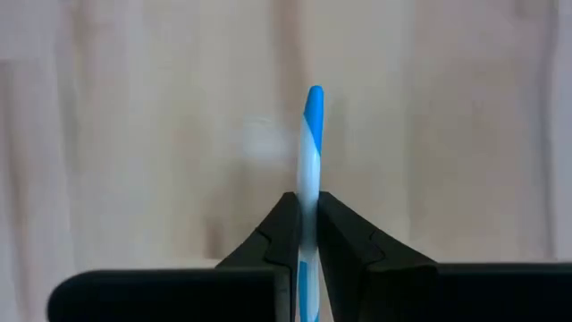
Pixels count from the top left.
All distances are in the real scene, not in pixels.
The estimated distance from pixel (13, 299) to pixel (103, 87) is 14.0 cm.
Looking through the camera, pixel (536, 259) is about 12.0 cm away.
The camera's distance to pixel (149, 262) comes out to 15.5 cm.
